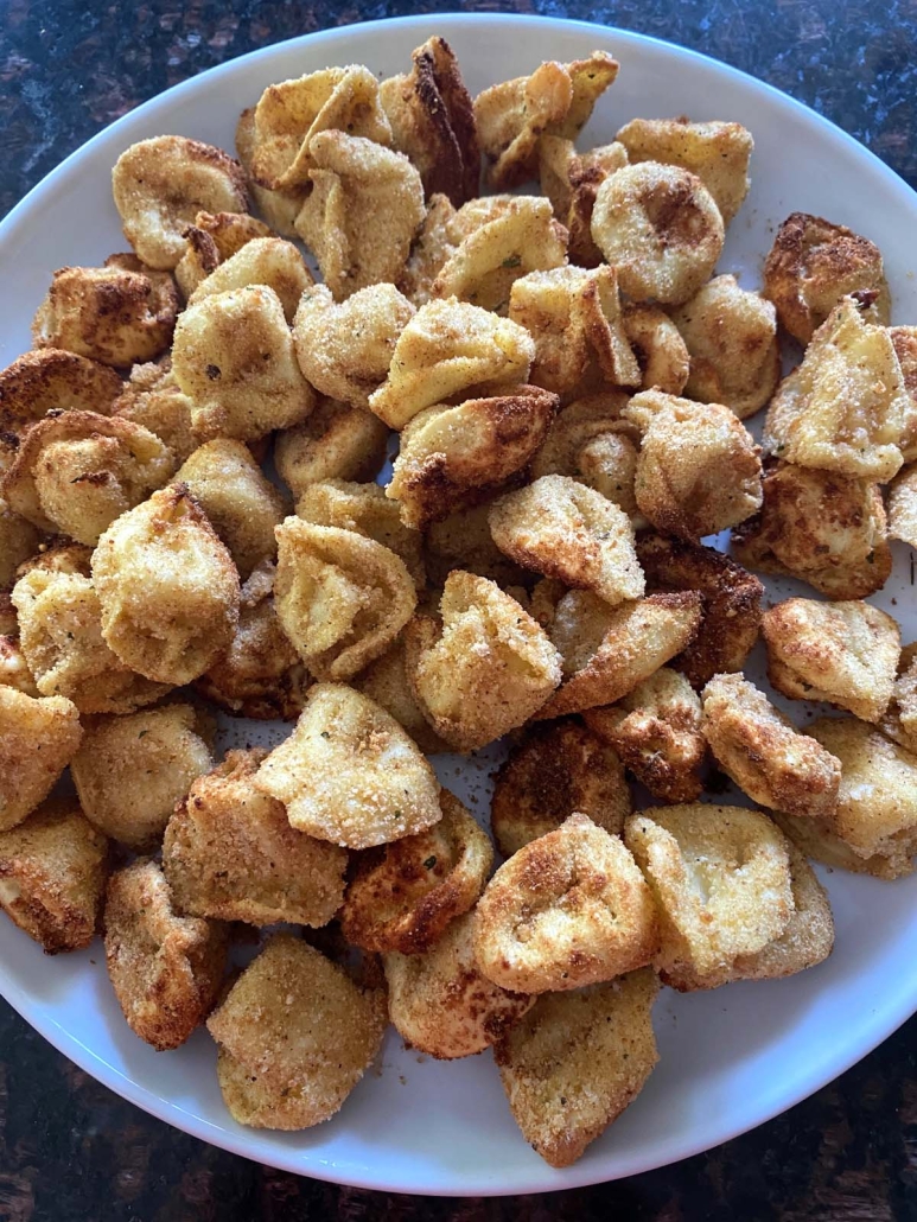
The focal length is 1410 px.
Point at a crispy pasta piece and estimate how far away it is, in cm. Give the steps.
Pixel: (165, 587)
Endpoints: (155, 492), (174, 683)
Apparent size = sqrt((174 - 155)**2 + (683 - 492)**2) = 192 px
Physical size ~ 3.4 cm
Distance from the camera = focal length * physical size / apparent size = 1410 * 3.4 / 192 = 25.0 cm
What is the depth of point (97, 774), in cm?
25.7
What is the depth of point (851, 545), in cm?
25.9
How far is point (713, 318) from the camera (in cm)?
27.4
